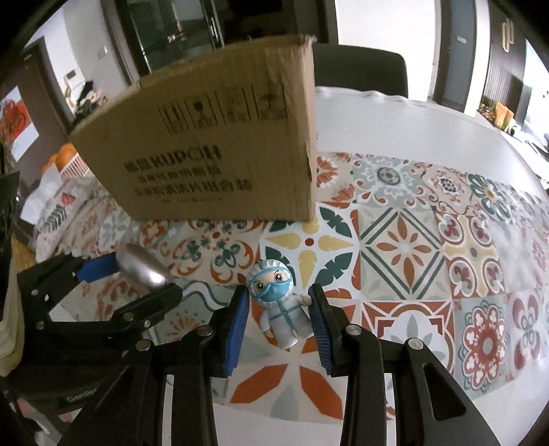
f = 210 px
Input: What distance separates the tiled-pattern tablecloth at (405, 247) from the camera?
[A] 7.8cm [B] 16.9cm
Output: [B]
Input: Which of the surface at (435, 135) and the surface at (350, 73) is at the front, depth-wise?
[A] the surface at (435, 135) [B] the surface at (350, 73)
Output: [A]
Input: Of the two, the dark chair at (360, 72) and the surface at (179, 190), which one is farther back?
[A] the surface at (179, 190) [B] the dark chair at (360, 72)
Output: [B]
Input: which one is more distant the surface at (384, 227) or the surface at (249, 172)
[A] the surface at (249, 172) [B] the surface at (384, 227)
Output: [B]
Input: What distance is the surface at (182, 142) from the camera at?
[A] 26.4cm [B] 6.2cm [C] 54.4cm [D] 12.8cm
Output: [D]
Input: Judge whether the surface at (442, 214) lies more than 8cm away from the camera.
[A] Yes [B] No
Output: [A]
